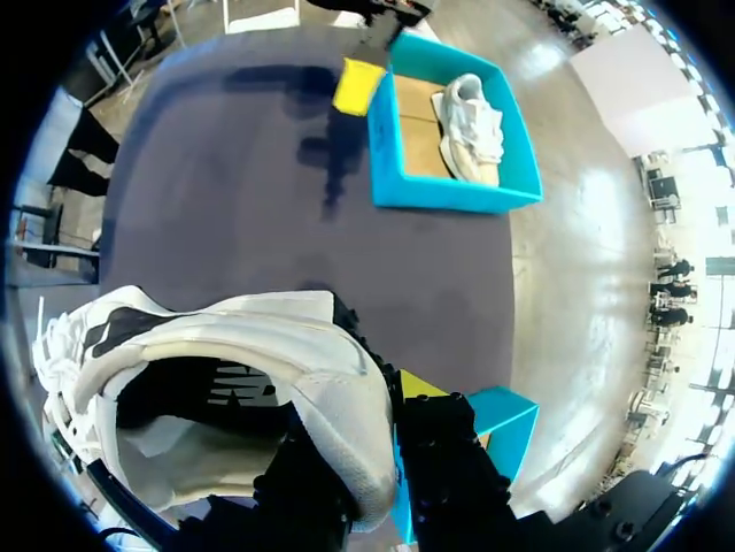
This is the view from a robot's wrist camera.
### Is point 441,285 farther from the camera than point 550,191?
No.

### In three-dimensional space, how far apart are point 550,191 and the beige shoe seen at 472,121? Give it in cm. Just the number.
194.3

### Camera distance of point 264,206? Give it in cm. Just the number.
36.6

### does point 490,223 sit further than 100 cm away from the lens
No.

